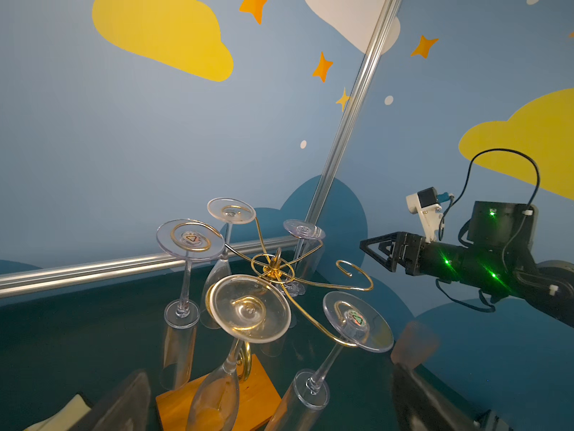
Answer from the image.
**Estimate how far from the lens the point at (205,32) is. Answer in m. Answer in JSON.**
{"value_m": 0.469}

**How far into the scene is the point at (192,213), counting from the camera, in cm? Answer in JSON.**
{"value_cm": 63.1}

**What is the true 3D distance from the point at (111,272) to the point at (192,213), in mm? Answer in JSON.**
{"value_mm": 225}

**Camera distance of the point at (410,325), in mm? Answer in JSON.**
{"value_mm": 640}

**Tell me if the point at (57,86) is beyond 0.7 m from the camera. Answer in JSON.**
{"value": false}

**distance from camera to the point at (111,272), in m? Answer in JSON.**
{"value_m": 0.506}

